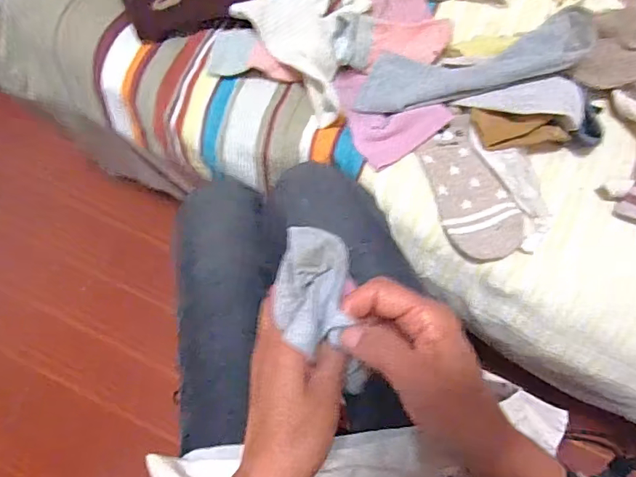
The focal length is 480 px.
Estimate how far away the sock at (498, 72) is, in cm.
46.6
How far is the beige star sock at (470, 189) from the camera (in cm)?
46.7
